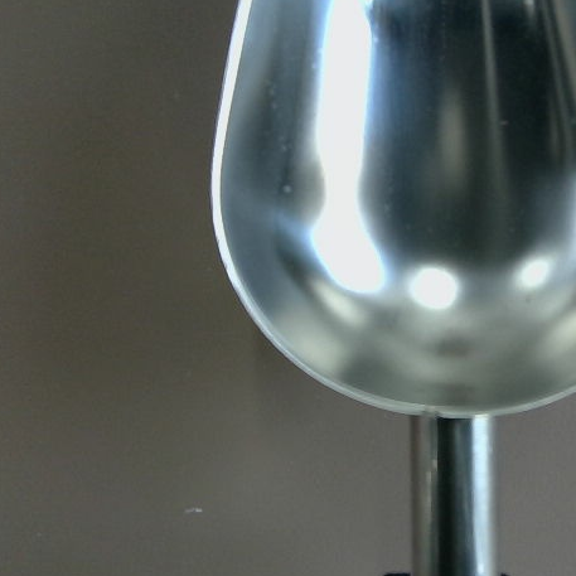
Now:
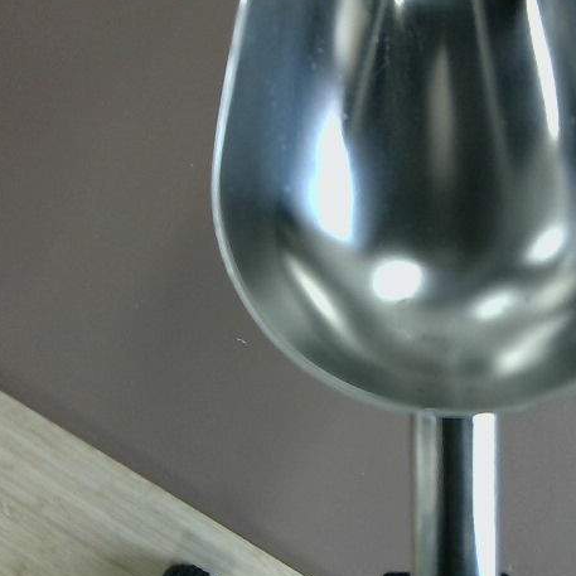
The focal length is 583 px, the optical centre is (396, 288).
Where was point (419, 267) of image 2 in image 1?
moved
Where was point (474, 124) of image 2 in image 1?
moved
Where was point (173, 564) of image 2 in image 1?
out of view
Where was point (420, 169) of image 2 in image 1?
moved
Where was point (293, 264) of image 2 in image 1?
moved
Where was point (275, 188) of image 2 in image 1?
moved
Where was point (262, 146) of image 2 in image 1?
moved
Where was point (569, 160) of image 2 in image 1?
moved
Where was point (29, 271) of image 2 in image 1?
out of view
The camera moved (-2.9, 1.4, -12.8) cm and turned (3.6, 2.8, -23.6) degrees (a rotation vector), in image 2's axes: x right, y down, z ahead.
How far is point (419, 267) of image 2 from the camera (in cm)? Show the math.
Same point in image 1: it moved, so can't triangulate
Depth by eye: about 12.2 cm
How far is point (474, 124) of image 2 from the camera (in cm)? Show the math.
Same point in image 1: it moved, so can't triangulate
Depth by eye: about 13.5 cm
